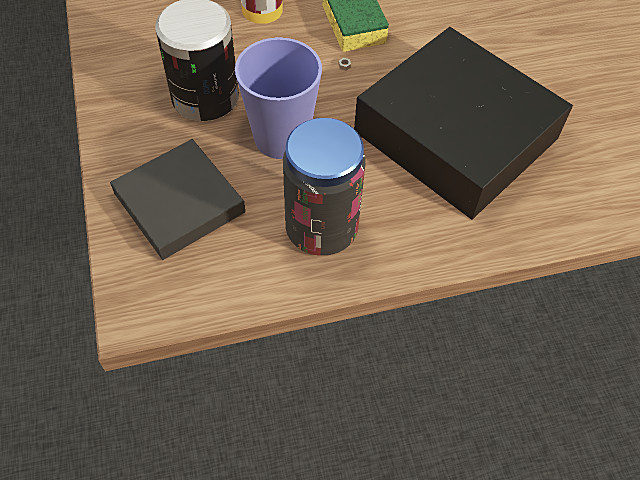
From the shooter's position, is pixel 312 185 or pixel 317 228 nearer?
pixel 312 185

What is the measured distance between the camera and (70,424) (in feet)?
4.71

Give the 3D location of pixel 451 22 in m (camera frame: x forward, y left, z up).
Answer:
(0.877, -0.159, 0.263)

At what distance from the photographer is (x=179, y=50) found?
27.44 inches

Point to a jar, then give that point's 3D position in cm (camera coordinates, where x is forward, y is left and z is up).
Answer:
(323,185), at (60.2, -0.3, 4.5)

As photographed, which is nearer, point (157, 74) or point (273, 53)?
point (273, 53)

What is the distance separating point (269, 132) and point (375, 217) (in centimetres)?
13.5

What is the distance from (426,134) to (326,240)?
14.9cm

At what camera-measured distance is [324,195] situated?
60.9 centimetres

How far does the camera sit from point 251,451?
4.638ft

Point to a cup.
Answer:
[278, 79]

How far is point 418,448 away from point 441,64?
89.0 centimetres

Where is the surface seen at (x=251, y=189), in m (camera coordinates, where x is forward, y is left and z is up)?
(0.740, 0.070, 0.052)

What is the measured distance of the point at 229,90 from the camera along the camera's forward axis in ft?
2.51

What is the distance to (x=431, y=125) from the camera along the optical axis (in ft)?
2.35

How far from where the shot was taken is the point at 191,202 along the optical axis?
2.310 feet

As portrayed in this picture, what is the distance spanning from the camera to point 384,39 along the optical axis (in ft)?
2.78

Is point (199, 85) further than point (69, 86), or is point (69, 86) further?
point (69, 86)

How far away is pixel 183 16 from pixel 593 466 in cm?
116.7
